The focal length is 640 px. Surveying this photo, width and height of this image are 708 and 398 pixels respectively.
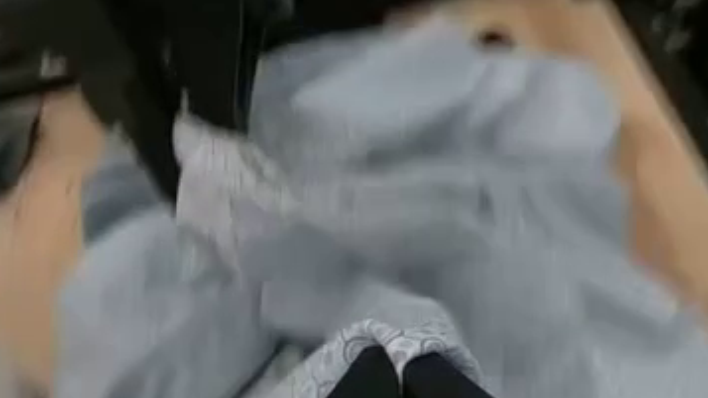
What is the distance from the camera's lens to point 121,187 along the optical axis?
0.357m

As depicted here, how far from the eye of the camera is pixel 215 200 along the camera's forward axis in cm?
16.9

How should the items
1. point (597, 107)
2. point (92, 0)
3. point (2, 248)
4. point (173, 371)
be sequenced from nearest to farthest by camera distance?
point (92, 0) → point (173, 371) → point (597, 107) → point (2, 248)

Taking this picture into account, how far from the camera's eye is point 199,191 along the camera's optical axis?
16.9 centimetres

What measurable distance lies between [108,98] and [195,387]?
0.448ft

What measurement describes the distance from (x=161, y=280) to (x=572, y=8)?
1.210 feet

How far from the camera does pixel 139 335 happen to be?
0.268 m

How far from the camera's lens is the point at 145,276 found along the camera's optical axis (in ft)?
0.946

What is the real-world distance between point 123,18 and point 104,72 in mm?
14

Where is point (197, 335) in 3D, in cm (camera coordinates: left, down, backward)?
(6.6, 5.8, -26.5)

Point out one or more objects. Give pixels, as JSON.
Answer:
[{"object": "patterned fabric", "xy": [338, 367]}]

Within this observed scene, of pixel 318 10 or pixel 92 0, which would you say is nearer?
pixel 92 0

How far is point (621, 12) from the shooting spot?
0.481 metres

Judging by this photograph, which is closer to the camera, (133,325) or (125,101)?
(125,101)

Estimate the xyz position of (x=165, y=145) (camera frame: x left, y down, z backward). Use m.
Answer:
(0.050, -0.014, -0.170)

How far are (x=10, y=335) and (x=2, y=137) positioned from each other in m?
0.187

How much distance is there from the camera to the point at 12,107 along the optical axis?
54.1cm

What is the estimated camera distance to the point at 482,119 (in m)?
0.341
